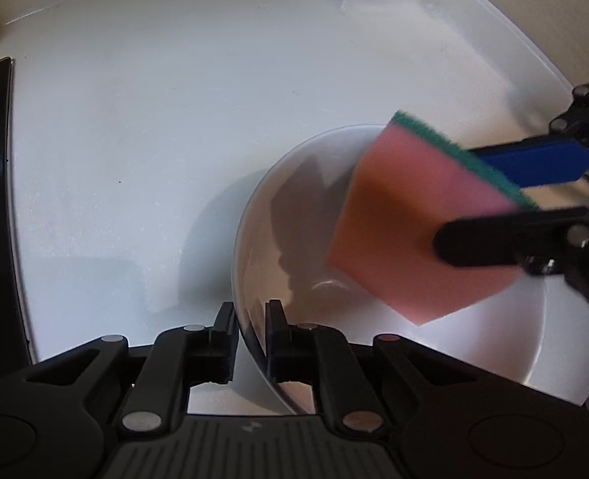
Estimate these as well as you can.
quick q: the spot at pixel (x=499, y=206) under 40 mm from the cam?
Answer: no
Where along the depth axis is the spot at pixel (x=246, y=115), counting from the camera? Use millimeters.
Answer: around 272 mm
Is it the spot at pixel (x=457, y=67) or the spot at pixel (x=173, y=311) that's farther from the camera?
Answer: the spot at pixel (x=457, y=67)
